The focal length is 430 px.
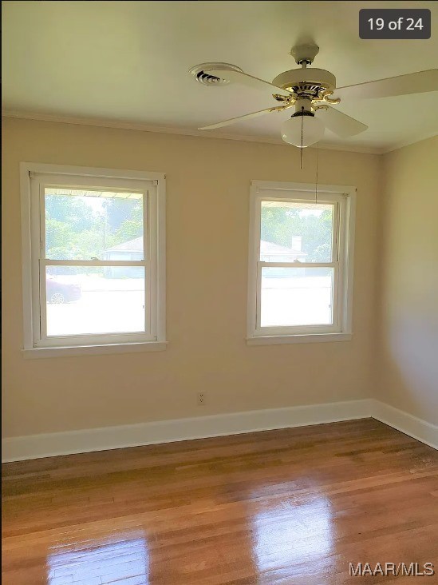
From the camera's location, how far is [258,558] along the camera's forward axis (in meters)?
2.18

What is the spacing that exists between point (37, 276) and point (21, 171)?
0.76m

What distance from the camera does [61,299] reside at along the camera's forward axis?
10.8ft

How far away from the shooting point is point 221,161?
3.54 m

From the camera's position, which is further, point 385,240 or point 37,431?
point 385,240

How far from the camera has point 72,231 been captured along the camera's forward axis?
3268 mm

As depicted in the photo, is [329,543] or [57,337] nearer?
[329,543]

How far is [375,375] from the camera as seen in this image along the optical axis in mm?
4168

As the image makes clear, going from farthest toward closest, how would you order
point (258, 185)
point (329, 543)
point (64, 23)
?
point (258, 185) → point (329, 543) → point (64, 23)

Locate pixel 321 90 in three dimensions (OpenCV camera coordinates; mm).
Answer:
(492, -964, 2047)

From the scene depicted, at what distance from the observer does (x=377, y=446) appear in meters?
3.50

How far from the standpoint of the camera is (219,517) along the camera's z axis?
251 centimetres

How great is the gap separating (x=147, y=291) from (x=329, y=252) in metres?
1.73

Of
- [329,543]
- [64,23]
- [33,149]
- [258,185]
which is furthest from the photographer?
[258,185]

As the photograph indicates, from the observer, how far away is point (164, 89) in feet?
8.43

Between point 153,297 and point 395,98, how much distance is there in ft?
7.31

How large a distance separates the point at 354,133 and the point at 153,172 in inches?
63.7

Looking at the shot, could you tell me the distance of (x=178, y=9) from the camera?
5.70 ft

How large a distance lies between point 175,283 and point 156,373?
0.76 metres

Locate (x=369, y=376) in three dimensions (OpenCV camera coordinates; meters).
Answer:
(1.47, 0.81, 4.18)

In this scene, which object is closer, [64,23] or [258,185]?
[64,23]

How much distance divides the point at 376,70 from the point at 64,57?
1630 mm

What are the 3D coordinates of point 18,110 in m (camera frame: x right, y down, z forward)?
(-1.39, -1.26, 2.97)
